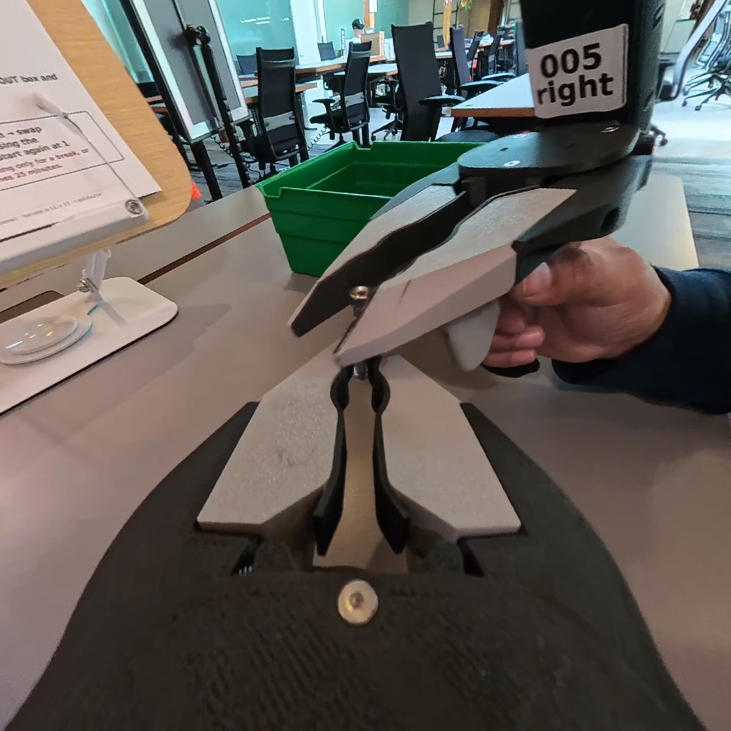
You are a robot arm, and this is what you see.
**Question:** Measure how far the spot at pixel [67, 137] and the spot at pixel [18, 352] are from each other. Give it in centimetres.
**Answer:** About 20.4 cm.

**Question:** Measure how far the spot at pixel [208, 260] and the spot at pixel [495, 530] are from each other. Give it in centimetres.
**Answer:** About 50.4 cm.

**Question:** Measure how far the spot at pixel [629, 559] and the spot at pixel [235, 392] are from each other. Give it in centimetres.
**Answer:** About 27.6 cm.

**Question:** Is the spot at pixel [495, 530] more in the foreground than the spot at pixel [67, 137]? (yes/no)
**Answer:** yes

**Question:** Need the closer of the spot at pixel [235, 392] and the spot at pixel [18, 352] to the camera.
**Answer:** The spot at pixel [235, 392] is in front.

